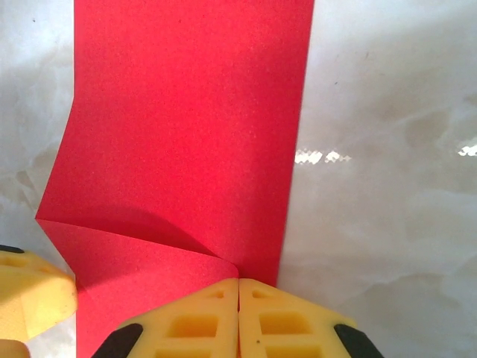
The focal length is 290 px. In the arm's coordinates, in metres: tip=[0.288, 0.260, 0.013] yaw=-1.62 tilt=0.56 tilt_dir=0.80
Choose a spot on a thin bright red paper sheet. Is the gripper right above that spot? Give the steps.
Thin bright red paper sheet: pixel (174, 160)
Where the gripper would land: (245, 287)
Offset right in the picture ~ -0.026 m
Offset up in the picture ~ 0.042 m
Picture right, in the arm's axes = (cos(yaw), sin(yaw)) = (cos(-1.62), sin(-1.62)) = (-0.049, -0.999)
Picture up, in the arm's axes = (-sin(yaw), cos(yaw)) = (0.999, -0.049)
Move = offset right * picture right + offset up * picture up = -0.026 * (-0.049, -0.999) + 0.042 * (0.999, -0.049) = (0.043, 0.024) m
Goal = tip + move = (0.288, 0.260) + (0.043, 0.024) = (0.331, 0.284) m
Distance to move = sqrt(0.043**2 + 0.024**2) = 0.049 m
Lined up (within 0.02 m)? 0.049 >= 0.02, so no
